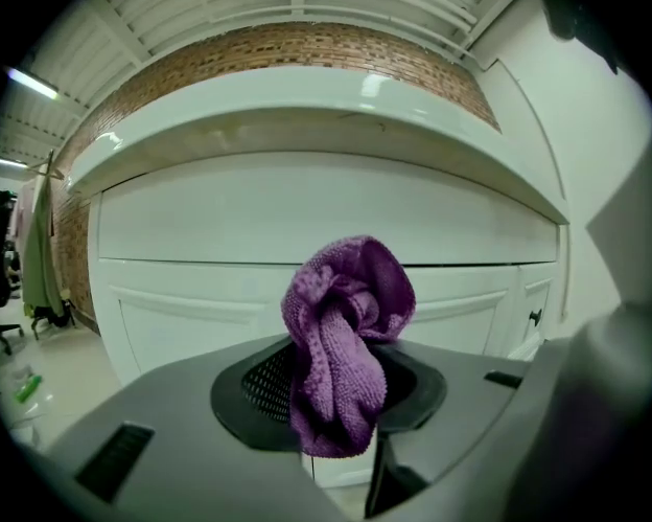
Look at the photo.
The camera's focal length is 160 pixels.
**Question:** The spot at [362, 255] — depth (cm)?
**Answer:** Around 9.0 cm

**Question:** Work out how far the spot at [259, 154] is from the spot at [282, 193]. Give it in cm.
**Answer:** Around 3.9 cm

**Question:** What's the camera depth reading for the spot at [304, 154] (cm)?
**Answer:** Around 10.8 cm

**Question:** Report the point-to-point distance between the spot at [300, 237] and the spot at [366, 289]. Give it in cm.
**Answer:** Around 5.9 cm

